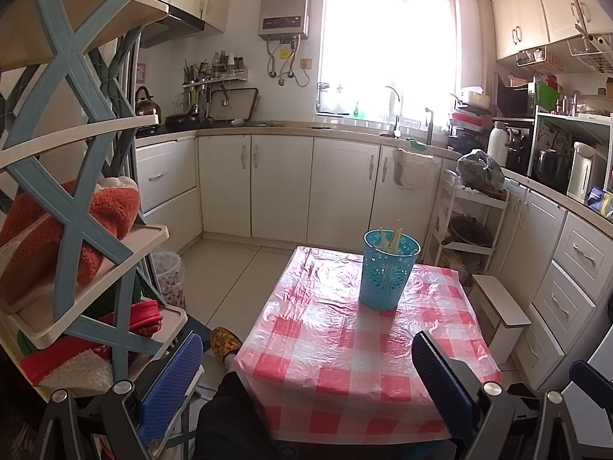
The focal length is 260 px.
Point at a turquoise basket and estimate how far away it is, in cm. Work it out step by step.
Position in the image: (386, 273)
Edge pixels: (362, 267), (409, 276)
Size in the image = sqrt((409 - 362)^2 + (276 - 267)^2) = 48 px
Actual size ≈ 10.6 cm
Depth = focal length * actual size / size in the image = 260 * 10.6 / 48 = 57.4 cm
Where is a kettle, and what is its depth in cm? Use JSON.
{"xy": [146, 106], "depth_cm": 114.4}
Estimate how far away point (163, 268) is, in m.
1.037
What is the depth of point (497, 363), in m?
0.888
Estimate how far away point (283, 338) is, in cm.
49.3
